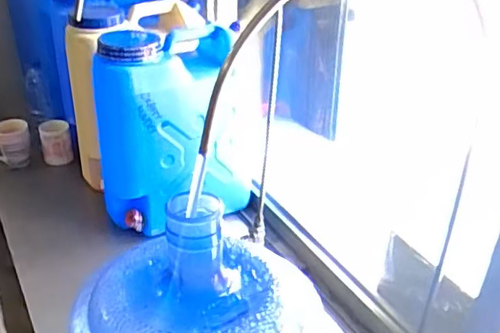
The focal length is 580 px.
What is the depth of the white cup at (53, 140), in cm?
156.3
